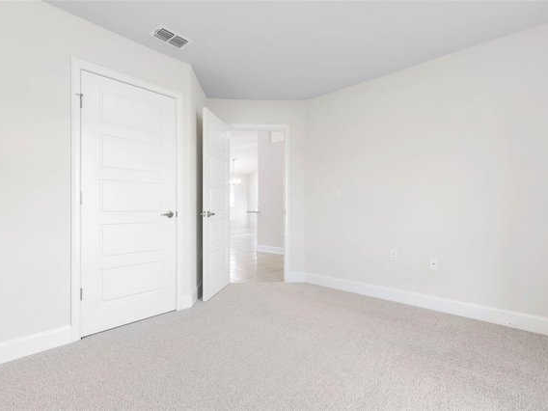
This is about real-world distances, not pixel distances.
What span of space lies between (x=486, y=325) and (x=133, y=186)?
324cm

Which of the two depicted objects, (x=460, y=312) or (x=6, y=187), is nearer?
(x=6, y=187)

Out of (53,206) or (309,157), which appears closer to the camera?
(53,206)

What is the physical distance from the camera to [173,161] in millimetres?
2895

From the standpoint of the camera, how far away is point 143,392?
159 centimetres

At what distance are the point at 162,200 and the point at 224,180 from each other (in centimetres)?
101

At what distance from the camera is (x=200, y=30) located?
2409mm

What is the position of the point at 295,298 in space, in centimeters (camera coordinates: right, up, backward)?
(24, -103, -327)

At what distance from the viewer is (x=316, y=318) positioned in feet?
8.65

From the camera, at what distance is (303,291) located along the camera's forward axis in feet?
11.6

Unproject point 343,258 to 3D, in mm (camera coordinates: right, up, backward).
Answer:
(866, -649, -3633)

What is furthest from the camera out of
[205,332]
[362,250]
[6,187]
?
[362,250]

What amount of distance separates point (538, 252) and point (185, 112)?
3349 millimetres

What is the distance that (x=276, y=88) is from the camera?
3.60 metres

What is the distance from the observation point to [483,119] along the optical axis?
8.46 ft

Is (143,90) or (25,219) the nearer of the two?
(25,219)

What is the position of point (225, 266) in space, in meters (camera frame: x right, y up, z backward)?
(-0.61, -0.77, -3.75)

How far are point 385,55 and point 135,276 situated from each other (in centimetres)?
307

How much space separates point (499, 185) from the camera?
2.50 metres

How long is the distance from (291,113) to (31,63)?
2766mm

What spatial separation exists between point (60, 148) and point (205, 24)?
144cm

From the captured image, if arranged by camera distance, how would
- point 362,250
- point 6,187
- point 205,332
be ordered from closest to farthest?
point 6,187, point 205,332, point 362,250

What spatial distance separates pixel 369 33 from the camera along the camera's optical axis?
2426 mm
